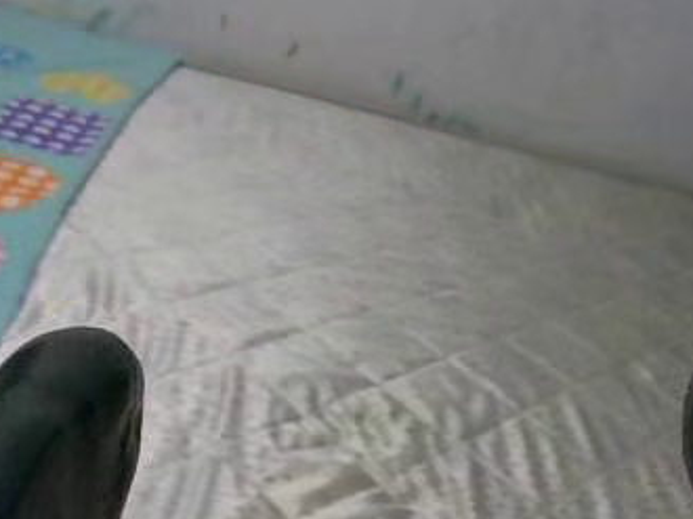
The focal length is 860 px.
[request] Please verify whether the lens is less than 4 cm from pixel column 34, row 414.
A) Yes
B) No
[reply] B) No
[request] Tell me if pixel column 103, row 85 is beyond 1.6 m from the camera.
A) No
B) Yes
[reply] A) No
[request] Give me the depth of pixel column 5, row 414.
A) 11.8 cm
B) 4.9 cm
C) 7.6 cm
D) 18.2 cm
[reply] C) 7.6 cm
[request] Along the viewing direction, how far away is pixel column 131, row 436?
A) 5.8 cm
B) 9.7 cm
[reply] B) 9.7 cm
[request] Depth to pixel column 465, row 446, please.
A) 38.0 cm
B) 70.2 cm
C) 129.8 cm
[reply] B) 70.2 cm
